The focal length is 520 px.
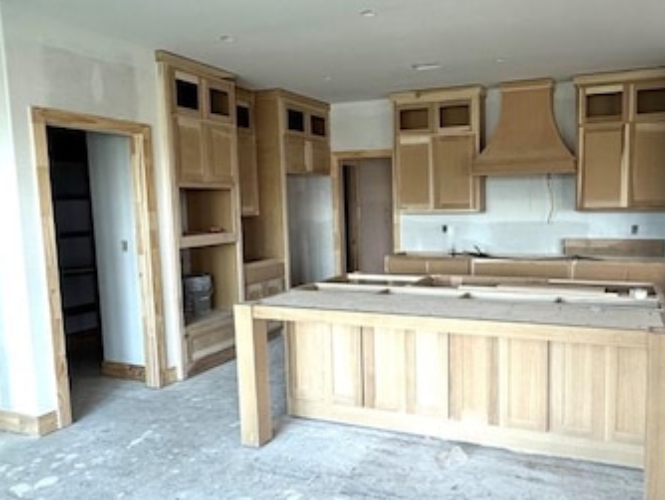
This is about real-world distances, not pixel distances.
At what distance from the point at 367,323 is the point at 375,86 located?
11.5 ft

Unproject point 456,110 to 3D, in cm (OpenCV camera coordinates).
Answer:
(142, -154, 563)

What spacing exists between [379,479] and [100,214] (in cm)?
329

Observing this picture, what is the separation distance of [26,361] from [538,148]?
4.52 metres

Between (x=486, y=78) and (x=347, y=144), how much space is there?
202 cm

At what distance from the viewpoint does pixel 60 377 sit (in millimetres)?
3866

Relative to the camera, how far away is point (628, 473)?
8.07 feet

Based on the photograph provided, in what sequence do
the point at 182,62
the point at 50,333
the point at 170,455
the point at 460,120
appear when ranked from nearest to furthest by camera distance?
the point at 170,455
the point at 50,333
the point at 182,62
the point at 460,120

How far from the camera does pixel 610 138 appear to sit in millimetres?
4643

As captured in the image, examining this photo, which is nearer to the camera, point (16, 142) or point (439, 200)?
point (16, 142)

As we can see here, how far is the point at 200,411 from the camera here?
3893 millimetres

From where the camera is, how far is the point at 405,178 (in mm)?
5847

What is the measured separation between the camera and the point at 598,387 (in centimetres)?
257

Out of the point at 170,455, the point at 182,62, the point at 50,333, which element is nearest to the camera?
the point at 170,455

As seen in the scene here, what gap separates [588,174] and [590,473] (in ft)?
10.5

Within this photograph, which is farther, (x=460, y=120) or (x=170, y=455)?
(x=460, y=120)

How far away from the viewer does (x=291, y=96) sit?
5946mm

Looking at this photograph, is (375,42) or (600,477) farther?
(375,42)

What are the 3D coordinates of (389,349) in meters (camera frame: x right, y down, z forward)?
(0.38, 0.62, 3.22)

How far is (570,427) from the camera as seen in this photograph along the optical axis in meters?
2.66

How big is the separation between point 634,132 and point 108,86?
14.6ft

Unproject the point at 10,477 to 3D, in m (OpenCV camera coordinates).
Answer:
(-1.65, 1.22, 3.18)

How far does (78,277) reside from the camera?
5973mm
